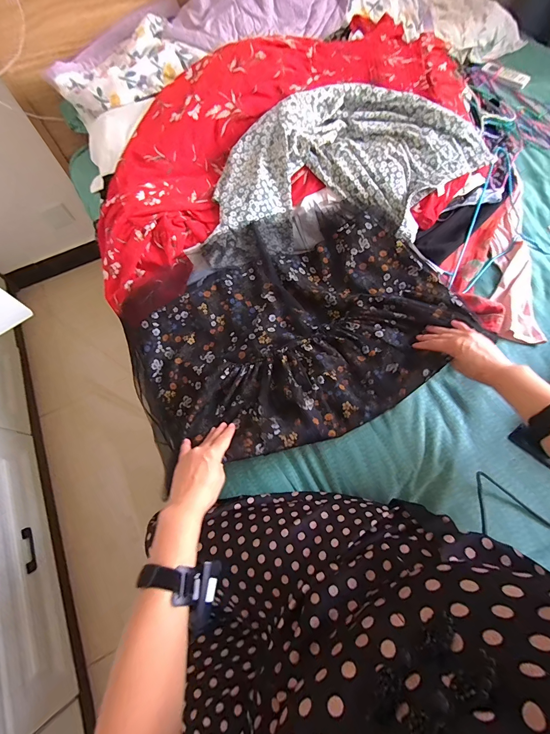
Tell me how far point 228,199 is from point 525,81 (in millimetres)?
945

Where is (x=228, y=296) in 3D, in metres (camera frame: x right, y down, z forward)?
(-0.096, -0.147, 0.654)

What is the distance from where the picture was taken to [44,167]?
1.153 meters

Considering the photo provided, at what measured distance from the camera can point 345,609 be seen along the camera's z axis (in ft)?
1.173

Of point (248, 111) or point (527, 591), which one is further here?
point (248, 111)

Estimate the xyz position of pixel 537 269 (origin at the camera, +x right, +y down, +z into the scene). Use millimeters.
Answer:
(562, -208, 675)

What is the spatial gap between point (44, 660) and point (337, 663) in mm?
930

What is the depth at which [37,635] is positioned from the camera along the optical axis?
0.768 m

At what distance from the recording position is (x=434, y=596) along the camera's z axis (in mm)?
236

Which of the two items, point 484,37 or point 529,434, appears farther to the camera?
point 484,37

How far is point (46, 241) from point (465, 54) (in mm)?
1625

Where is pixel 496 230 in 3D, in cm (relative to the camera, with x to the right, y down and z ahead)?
(49.2, -30.2, 70.0)

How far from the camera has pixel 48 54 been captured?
832 mm

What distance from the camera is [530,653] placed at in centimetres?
18.1

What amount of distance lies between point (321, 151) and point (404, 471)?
0.682m

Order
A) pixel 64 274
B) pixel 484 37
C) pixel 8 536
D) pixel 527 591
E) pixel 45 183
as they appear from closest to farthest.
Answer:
pixel 527 591 → pixel 8 536 → pixel 484 37 → pixel 45 183 → pixel 64 274

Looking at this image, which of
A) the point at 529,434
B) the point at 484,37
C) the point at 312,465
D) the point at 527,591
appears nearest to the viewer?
the point at 527,591

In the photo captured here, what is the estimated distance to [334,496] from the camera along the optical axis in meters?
0.553

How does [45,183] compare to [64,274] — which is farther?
[64,274]

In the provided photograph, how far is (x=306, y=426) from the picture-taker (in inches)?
20.05

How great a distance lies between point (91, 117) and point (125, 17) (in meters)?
0.298

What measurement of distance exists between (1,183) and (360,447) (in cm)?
150.9

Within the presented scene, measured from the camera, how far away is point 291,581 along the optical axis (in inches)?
17.22
